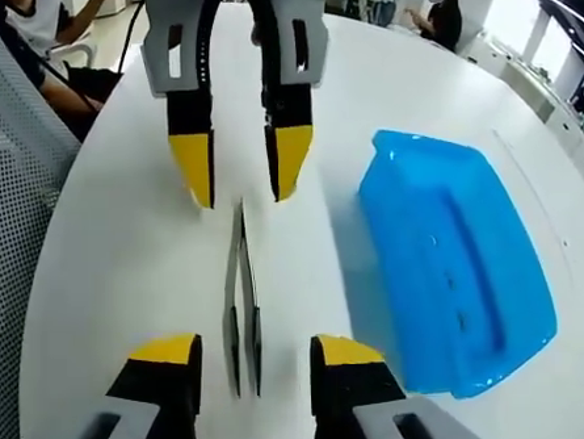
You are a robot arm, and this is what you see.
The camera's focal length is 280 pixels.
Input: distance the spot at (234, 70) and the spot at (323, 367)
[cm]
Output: Approximately 31.7 cm.
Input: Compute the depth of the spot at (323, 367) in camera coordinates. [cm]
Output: Around 8.5 cm.
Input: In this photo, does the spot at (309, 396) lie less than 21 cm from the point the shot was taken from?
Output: Yes
